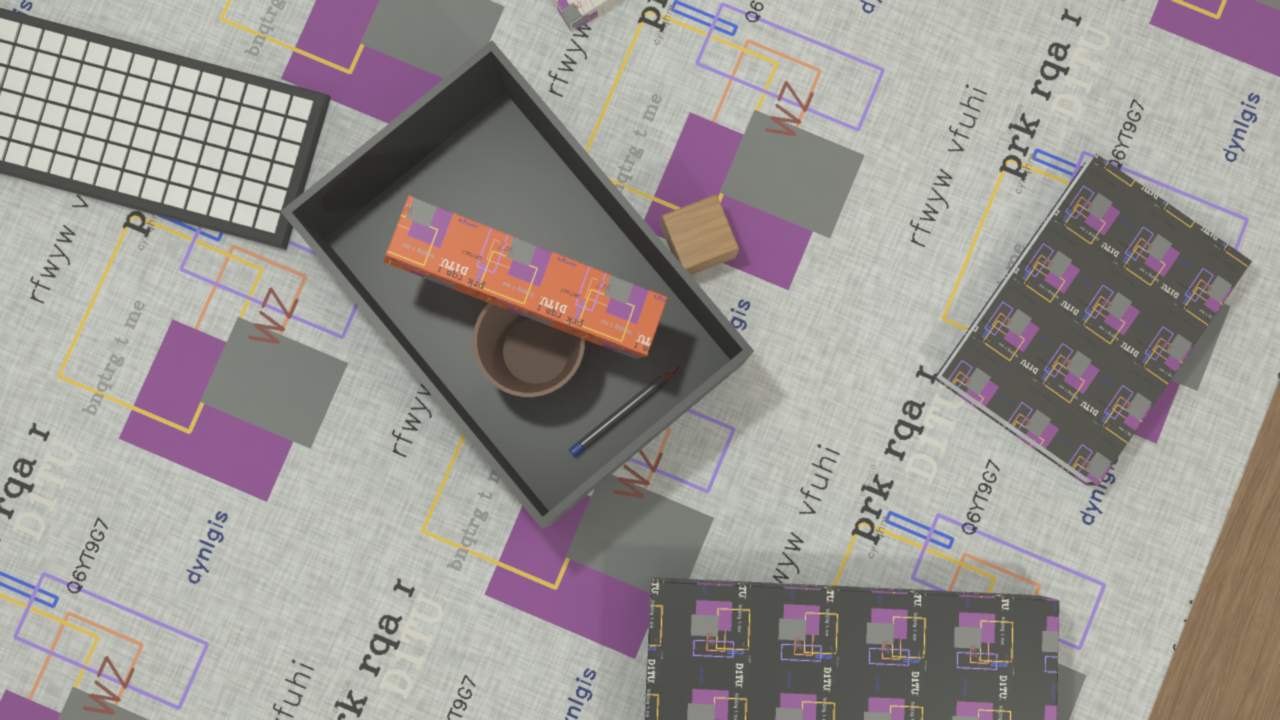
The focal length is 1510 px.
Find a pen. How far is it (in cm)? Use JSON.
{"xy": [621, 413], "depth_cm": 119.9}
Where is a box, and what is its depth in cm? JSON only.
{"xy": [525, 278], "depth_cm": 108.4}
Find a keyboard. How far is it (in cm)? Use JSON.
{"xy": [154, 129], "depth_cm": 121.6}
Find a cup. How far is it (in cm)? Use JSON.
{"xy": [524, 352], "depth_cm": 120.8}
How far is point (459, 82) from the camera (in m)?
1.125
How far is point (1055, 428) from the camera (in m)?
1.178
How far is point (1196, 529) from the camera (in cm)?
120.4
